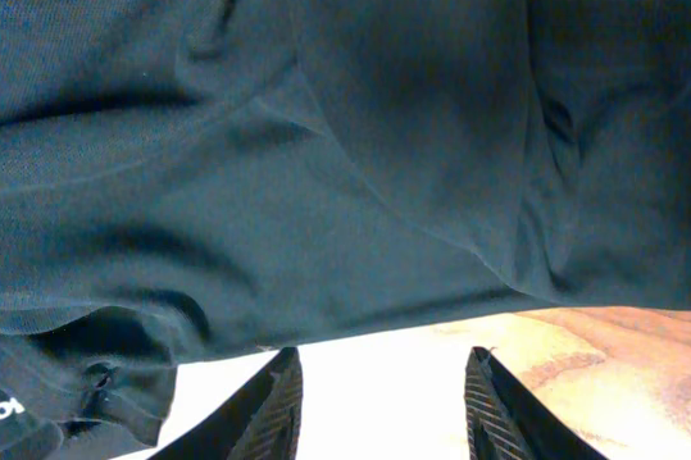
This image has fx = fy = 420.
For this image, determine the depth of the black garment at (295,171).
18.5 centimeters
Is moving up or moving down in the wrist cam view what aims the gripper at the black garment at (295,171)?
Up
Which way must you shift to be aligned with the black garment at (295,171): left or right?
Left
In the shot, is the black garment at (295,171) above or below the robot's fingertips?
Above
